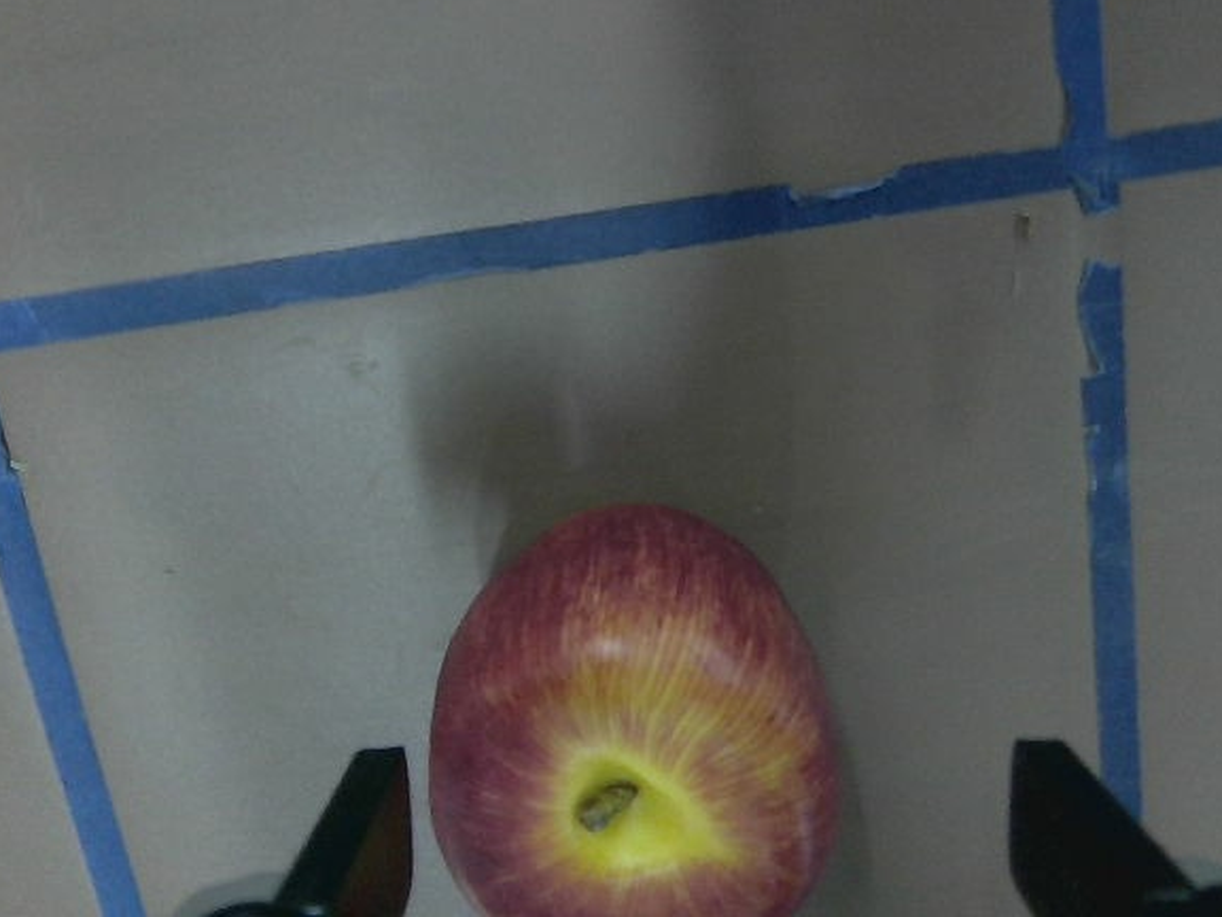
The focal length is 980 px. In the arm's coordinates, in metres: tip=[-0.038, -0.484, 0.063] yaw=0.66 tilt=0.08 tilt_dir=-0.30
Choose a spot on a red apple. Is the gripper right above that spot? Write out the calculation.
Red apple: at (633, 746)
Spot straight below the gripper: (703, 764)
Offset right in the picture ≈ -0.011 m
Offset up in the picture ≈ 0.002 m
Picture right, in the arm's axes = (cos(yaw), sin(yaw)) = (cos(0.66), sin(0.66)) = (0.790, 0.613)
Picture up, in the arm's axes = (-sin(yaw), cos(yaw)) = (-0.613, 0.790)
Move = offset right × picture right + offset up × picture up = -0.011 × (0.790, 0.613) + 0.002 × (-0.613, 0.790) = (-0.010, -0.005) m
Target = tip + move = (-0.038, -0.484) + (-0.010, -0.005) = (-0.048, -0.489) m
Length of the move = √((-0.010)² + (-0.005)²) = 0.011 m
Lined up (within 0.02 m)? 0.011 < 0.02, so yes
